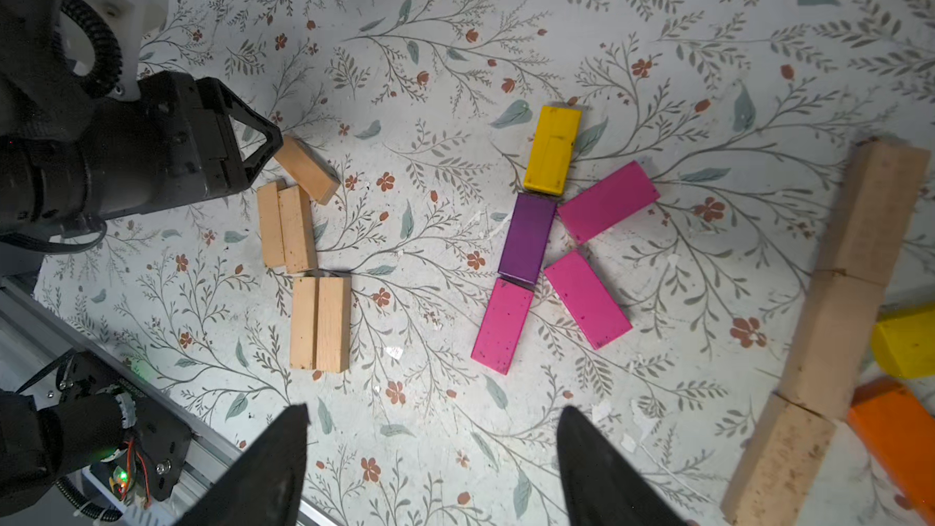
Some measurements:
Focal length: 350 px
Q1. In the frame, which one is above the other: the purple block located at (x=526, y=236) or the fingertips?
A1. The purple block located at (x=526, y=236).

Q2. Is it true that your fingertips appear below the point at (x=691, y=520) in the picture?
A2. No.

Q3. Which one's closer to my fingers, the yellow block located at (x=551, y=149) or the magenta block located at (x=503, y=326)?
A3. The magenta block.

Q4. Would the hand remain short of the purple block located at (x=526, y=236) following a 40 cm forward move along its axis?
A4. No.

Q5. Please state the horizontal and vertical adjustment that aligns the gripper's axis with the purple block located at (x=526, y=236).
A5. Right 7 cm, then down 3 cm.

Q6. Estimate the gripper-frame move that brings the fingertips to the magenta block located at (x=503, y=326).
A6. Right 5 cm, then down 9 cm, then forward 14 cm.

